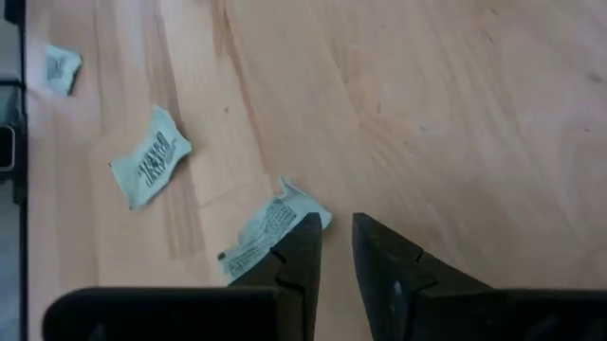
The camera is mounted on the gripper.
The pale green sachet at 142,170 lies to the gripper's left.
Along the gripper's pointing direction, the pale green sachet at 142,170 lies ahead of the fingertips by 79 mm.
